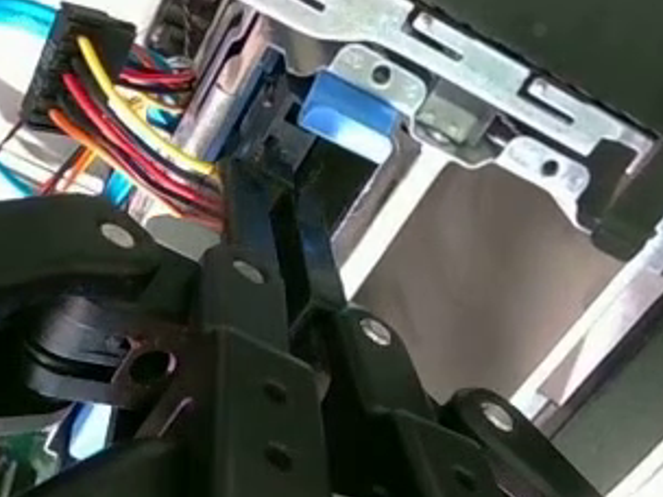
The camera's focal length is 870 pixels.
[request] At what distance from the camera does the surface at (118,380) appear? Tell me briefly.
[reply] Somewhere near 0.11 m.
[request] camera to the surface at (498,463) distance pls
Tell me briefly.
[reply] Close to 0.12 m.
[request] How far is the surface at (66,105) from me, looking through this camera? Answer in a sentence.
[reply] The camera is 0.15 m from the surface at (66,105).
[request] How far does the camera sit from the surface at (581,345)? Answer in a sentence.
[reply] I'd estimate 0.17 m.
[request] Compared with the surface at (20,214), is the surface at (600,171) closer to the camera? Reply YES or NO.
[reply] NO
